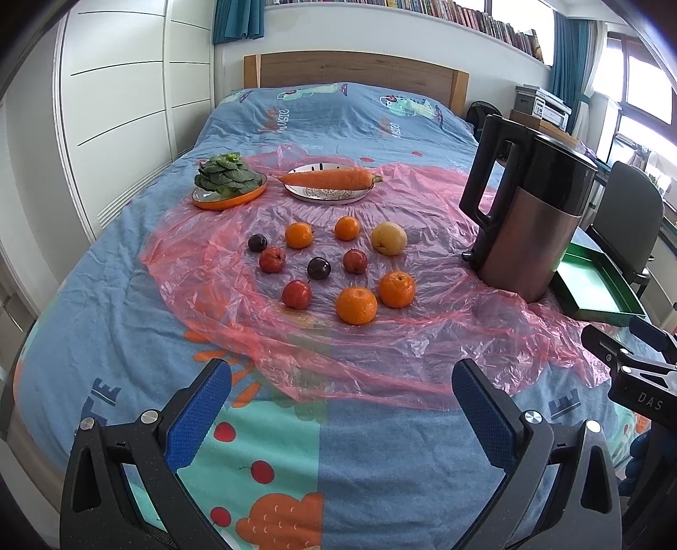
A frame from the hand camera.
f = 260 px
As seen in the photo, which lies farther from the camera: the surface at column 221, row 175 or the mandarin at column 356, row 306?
The surface at column 221, row 175.

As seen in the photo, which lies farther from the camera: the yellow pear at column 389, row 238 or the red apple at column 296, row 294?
The yellow pear.

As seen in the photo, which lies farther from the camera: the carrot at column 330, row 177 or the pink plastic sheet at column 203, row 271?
The carrot.

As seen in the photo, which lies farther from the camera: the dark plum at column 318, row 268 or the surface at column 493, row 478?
The dark plum at column 318, row 268.

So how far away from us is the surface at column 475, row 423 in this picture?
~8.0 centimeters.

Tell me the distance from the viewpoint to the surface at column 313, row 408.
~21.0 centimeters.

